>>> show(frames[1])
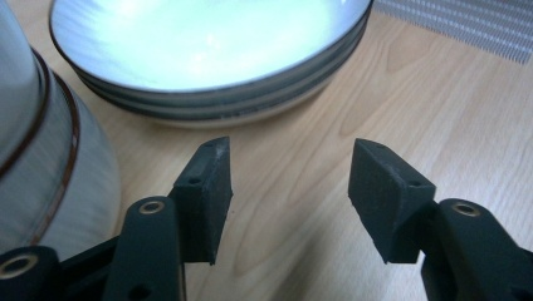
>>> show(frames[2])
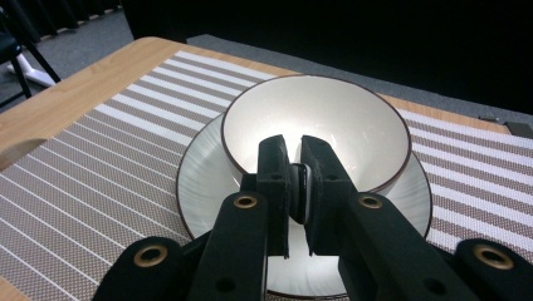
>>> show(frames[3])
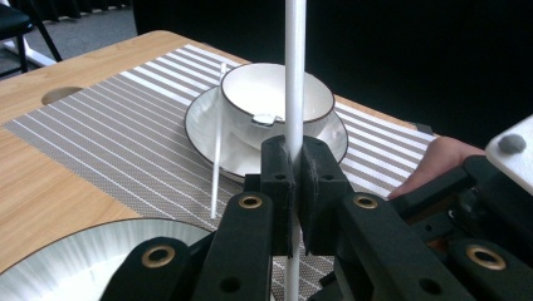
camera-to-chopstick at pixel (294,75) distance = 0.10 meters.
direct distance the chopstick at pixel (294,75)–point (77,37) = 2.14 meters.
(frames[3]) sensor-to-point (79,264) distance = 0.18 meters.
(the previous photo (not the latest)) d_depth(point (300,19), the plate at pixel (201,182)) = 0.92 meters.
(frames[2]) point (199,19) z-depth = 1.36 meters.
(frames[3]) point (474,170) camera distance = 0.14 meters.
